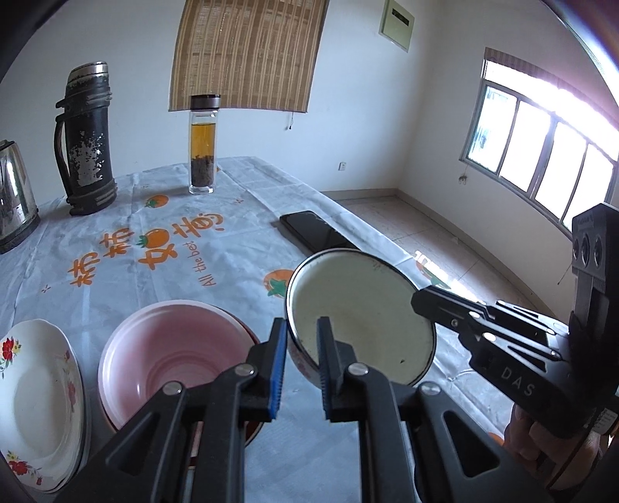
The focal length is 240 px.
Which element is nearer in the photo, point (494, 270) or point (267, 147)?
point (267, 147)

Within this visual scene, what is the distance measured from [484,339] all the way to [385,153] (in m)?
3.080

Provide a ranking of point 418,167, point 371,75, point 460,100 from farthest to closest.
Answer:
1. point 418,167
2. point 460,100
3. point 371,75

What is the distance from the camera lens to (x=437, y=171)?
2622 millimetres

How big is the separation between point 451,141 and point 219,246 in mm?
3265

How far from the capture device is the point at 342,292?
0.563ft

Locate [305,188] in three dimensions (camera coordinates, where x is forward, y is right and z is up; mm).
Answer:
(566, 7, 190)

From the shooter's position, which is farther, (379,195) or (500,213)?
(379,195)

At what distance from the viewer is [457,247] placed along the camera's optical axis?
241.0cm

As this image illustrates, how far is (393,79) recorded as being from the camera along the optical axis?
1.956 meters

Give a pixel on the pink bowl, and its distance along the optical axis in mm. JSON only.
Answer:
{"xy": [170, 360], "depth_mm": 167}

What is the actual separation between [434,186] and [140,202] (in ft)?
10.788

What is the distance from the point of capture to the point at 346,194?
271.2 centimetres

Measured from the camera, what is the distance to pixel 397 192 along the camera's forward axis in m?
3.217

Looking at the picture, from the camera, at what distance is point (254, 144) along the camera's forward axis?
5.794 ft

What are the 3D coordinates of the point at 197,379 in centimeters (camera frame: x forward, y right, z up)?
(16.7, -8.7, -9.6)

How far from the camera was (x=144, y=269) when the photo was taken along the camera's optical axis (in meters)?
0.268

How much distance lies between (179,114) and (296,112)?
39.20 inches
